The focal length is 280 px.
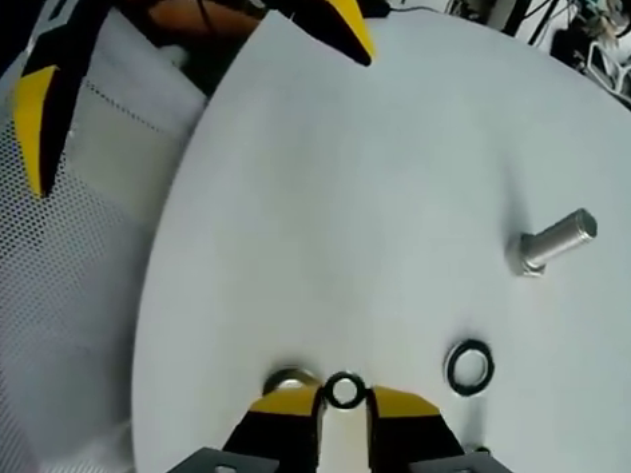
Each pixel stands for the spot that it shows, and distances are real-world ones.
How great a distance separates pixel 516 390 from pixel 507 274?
7.8 cm

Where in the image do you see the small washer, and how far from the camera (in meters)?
(342, 392), 0.120 meters

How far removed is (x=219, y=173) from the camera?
0.624 feet

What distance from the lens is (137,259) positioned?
17.7 centimetres

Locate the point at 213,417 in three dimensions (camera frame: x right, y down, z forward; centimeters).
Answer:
(-6.1, 10.3, 13.2)

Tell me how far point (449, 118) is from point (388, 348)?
0.186 metres

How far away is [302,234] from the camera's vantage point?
170 millimetres

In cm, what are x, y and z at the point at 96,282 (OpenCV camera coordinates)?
(-15.1, 2.7, 15.1)

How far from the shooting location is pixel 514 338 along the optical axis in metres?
0.138

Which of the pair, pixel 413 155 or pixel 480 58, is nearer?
pixel 413 155

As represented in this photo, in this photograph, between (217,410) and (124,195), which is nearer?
(217,410)

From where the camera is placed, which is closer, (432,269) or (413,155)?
(432,269)

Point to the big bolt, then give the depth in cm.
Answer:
(552, 242), 12.0 cm

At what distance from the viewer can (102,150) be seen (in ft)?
0.489

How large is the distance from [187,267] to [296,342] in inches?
3.25

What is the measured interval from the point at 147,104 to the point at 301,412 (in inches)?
8.99

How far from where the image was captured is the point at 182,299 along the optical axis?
0.159 meters

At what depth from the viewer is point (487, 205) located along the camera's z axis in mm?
173

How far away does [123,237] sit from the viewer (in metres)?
0.171
